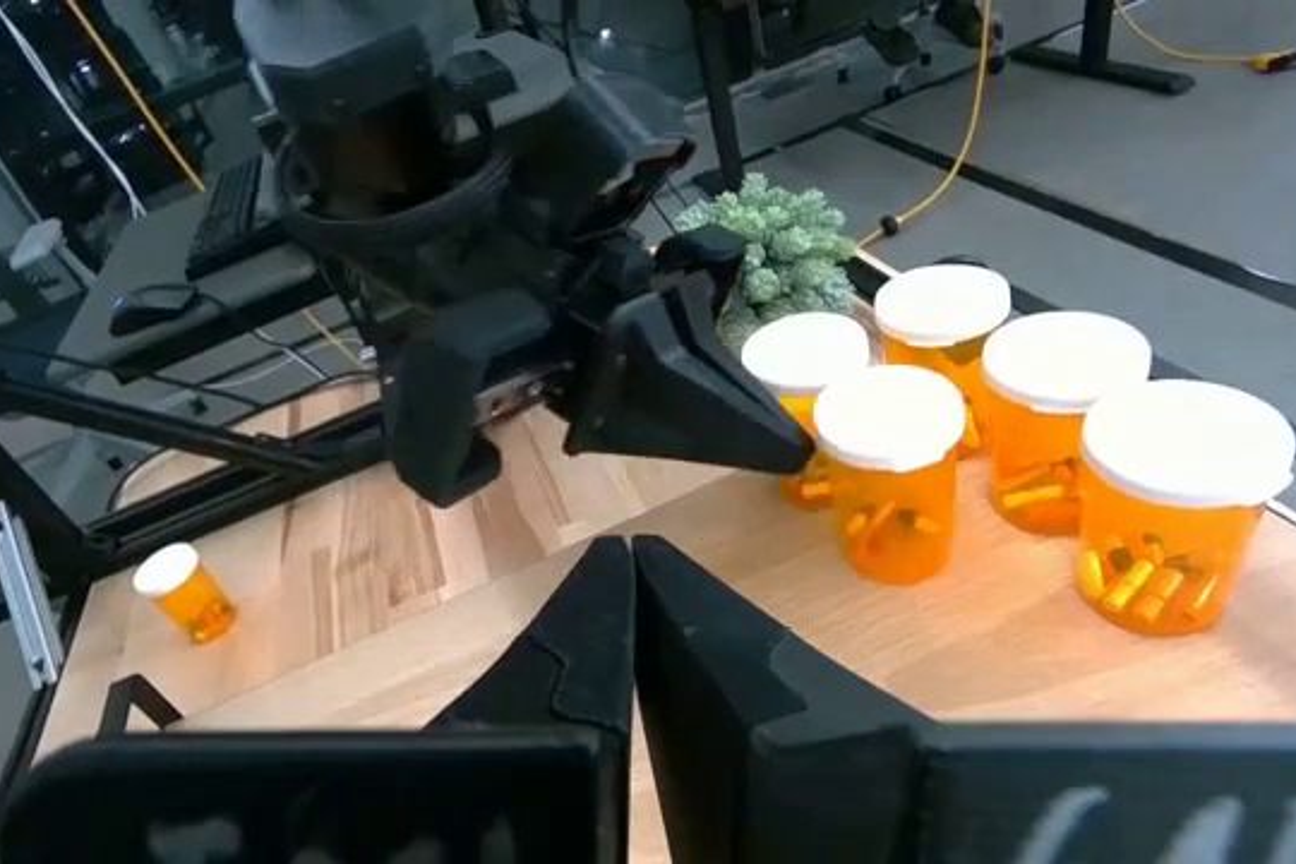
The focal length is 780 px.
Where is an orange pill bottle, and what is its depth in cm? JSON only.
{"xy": [1064, 356], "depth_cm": 24.7}
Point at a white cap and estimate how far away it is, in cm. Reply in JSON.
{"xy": [1186, 442], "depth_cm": 20.7}
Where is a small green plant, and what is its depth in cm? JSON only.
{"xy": [786, 224], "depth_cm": 55.8}
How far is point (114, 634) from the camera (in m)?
0.630
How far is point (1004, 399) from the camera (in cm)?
25.4
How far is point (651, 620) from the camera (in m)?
0.085
